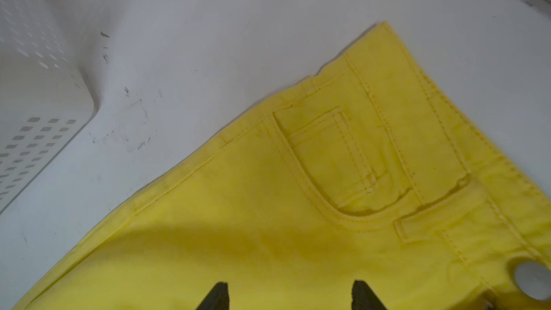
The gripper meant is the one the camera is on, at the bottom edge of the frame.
The trousers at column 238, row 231 sideways from the fingers: how far (millimeters)?
left by 37

fingers to the metal button how far
Answer in millimeters.
148

How far is the trousers beyond where the jaws currently end, along the gripper axis (millimeters)?
75

